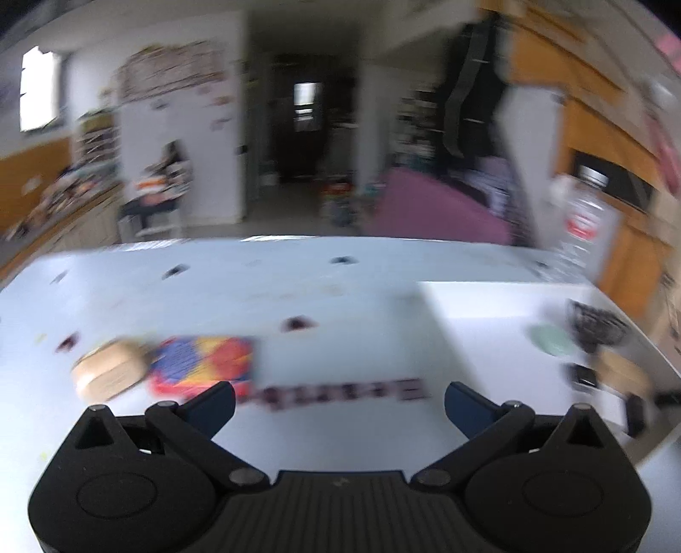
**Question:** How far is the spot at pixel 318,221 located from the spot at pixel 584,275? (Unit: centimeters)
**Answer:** 249.2 centimeters

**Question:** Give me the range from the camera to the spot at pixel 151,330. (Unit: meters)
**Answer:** 0.313 meters

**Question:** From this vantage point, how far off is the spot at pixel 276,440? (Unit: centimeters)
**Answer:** 22.5 centimeters

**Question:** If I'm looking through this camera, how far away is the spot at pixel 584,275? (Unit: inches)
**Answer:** 21.4 inches

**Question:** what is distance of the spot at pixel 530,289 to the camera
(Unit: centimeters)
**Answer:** 36.5 centimeters

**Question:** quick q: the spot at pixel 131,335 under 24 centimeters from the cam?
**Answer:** Nope

